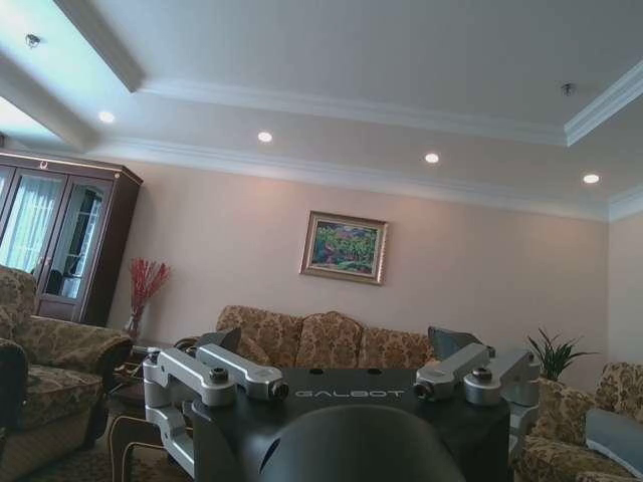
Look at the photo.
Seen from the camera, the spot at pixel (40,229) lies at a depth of three hundred forty-nine centimetres.
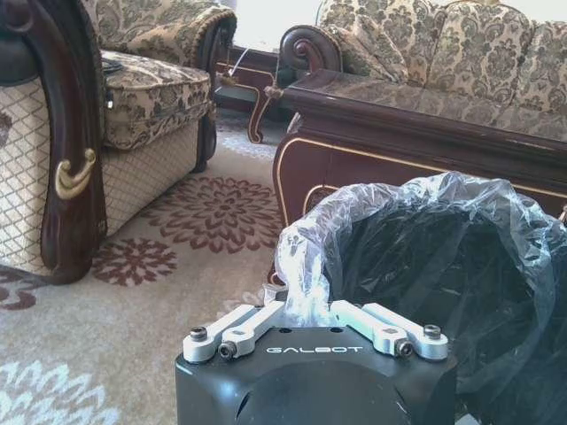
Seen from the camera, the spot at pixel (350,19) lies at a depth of two hundred six centimetres.
